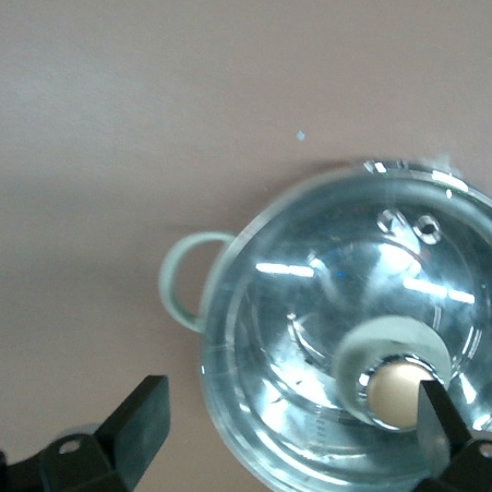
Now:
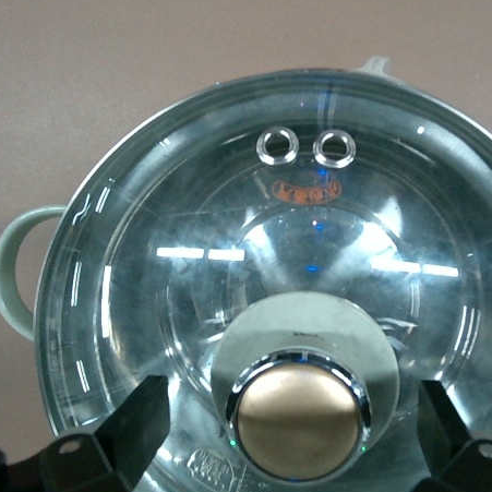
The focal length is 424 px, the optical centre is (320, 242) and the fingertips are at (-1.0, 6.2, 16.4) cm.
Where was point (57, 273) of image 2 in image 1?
[224, 286]
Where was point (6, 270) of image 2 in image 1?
[174, 275]
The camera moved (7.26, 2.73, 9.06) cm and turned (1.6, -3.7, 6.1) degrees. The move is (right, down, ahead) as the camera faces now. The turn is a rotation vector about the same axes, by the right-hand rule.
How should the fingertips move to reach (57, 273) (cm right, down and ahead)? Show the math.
Match in image 1: (224, 286)
Lens distortion: small
Without the rotation = (224, 286) rotated by (-1.6, 3.7, -6.1) degrees = (258, 306)
Disparity in x = 258 - 57 = 201 px
Pixels from centre = 258 - 320 = -62 px
Depth = (focal length × move right - pixels from centre × move ahead) / disparity = (424 × 7.26 - (-62) × 9.06) / 201 = (3078.24 - (-561.72)) / 201 = 3639.96 / 201 = 18.1 cm
Right of the camera ≈ -11.4 cm
Down from the camera ≈ 1.3 cm
From the fingertips = (right, down, depth) - fingertips = (-11.4, 1.3, 18.1) - (-1.0, 6.2, 16.4) = (-10.4, -4.9, 1.7) cm
Would the fingertips close on that exact spot? no
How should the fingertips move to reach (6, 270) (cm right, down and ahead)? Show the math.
Match in image 1: (174, 275)
Lens distortion: small
Without the rotation = (174, 275) rotated by (-1.6, 3.7, -6.1) degrees = (208, 300)
Disparity in x = 208 - 6 = 202 px
Pixels from centre = 208 - 320 = -112 px
Depth = (focal length × move right - pixels from centre × move ahead) / disparity = (424 × 7.26 - (-112) × 9.06) / 202 = (3078.24 - (-1014.72)) / 202 = 4092.96 / 202 = 20.3 cm
Right of the camera ≈ -15.3 cm
Down from the camera ≈ 1.3 cm
From the fingertips = (right, down, depth) - fingertips = (-15.3, 1.3, 20.3) - (-1.0, 6.2, 16.4) = (-14.3, -4.9, 3.9) cm
Would the fingertips close on that exact spot? no
